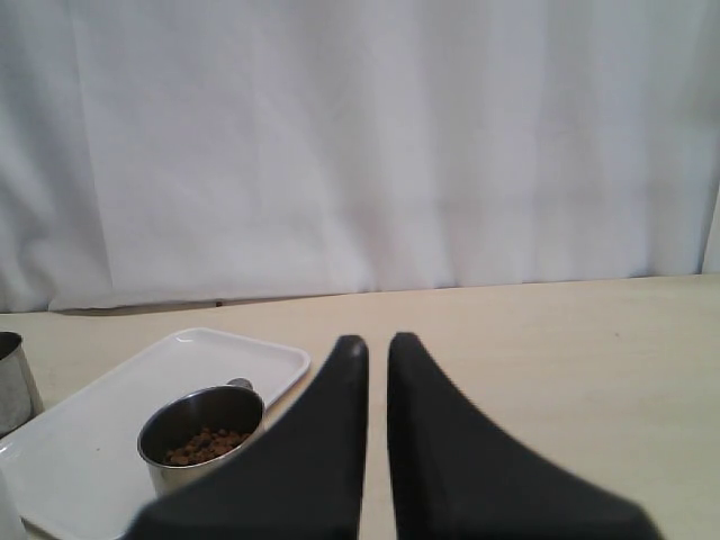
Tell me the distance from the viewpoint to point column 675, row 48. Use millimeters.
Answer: Seen from the camera, point column 675, row 48 lies at a depth of 567 mm.
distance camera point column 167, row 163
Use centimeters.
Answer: The range from the camera to point column 167, row 163 is 58.7 cm.
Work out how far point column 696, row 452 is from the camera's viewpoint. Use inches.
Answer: Point column 696, row 452 sits 15.9 in from the camera.
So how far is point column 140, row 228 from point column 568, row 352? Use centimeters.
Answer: The distance separating point column 140, row 228 and point column 568, row 352 is roughly 46.5 cm.
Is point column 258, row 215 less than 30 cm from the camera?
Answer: No.
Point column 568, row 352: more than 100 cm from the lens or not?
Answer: No.
